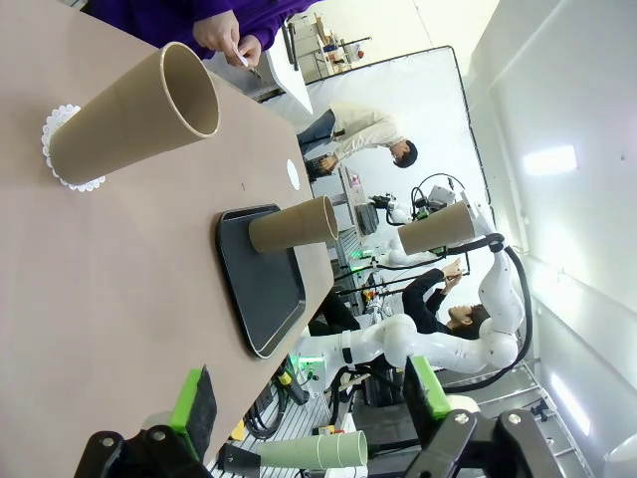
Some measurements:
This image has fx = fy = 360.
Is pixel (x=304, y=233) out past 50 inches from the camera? no
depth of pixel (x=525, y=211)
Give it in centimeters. 338 centimeters
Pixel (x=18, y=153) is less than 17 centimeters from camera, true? no
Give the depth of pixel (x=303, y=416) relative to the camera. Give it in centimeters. 102 centimeters
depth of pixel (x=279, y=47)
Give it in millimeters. 1425 millimeters
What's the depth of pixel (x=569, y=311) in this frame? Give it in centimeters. 265 centimeters
